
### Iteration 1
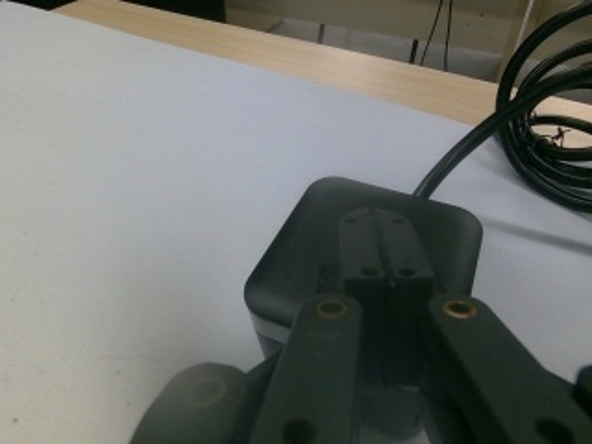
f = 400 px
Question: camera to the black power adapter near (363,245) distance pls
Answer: 3.6 inches

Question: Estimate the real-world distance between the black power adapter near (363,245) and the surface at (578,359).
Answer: 4.7 inches


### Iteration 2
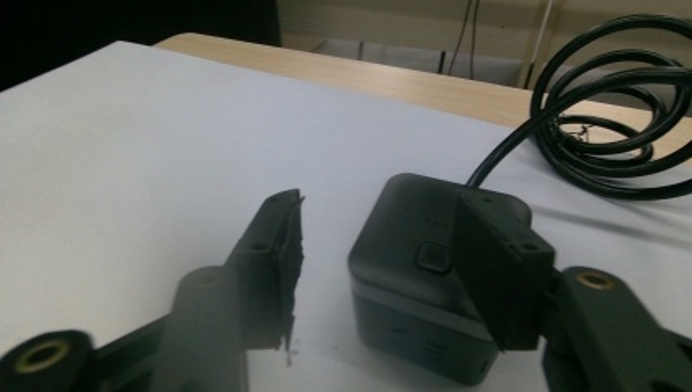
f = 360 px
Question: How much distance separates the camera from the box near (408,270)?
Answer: 4.8 inches

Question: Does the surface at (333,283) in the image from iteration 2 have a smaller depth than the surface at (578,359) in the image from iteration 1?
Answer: nope

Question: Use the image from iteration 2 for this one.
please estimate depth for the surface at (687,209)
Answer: 8.0 inches

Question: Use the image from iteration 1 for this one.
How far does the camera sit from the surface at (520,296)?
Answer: 6.5 inches

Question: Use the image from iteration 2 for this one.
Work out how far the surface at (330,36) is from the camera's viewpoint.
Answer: 59.2 inches

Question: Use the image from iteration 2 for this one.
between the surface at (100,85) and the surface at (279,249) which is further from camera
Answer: the surface at (100,85)

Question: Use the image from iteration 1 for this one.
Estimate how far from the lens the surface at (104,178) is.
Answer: 9.6 inches

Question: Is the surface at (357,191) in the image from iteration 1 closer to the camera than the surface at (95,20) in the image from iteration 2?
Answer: yep

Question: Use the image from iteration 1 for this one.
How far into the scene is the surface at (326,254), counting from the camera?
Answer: 4.5 inches

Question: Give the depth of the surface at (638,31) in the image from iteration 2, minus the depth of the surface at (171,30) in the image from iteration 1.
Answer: 23.0 inches

